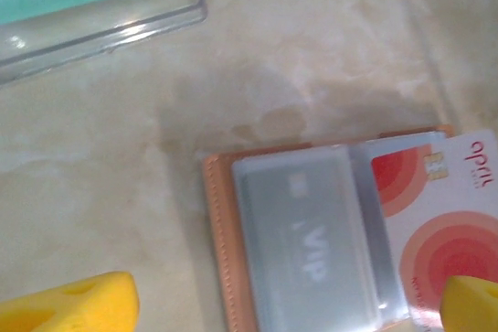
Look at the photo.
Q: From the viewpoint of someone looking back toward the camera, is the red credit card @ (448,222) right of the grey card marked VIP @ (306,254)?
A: No
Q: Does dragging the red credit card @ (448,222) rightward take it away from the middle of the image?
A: Yes
